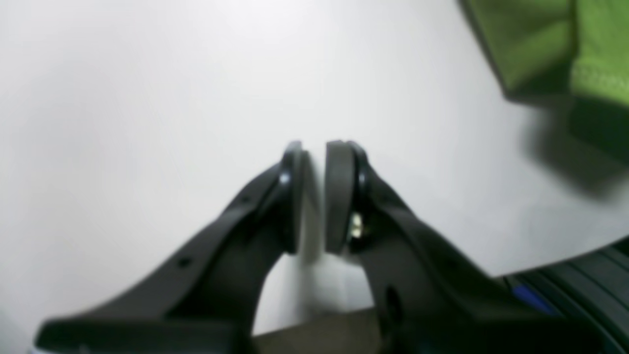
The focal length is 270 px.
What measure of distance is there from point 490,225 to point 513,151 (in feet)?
0.121

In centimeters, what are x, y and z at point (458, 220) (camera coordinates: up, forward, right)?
(-1.9, 12.9, 6.7)

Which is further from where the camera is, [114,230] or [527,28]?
[114,230]

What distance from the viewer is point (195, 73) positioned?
12.4 cm

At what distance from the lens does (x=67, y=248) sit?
0.151 metres

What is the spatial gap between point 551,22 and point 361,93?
0.070 meters

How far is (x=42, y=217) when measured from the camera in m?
0.147

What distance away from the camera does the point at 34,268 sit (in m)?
0.156

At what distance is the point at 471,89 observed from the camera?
0.116 meters

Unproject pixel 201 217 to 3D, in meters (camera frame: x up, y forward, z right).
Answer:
(-0.020, 0.141, -0.063)

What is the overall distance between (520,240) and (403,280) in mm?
96

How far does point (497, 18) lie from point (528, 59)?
20 millimetres

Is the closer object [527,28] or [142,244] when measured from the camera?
[527,28]

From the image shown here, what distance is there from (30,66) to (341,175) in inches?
6.48

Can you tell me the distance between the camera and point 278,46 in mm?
118

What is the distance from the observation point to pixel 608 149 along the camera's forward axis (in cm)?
11.6

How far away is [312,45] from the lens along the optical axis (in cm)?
11.7

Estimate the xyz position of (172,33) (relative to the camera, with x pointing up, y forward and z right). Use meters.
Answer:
(0.067, 0.120, -0.067)

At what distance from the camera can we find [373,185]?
0.300 ft

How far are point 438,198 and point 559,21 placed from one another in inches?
3.07
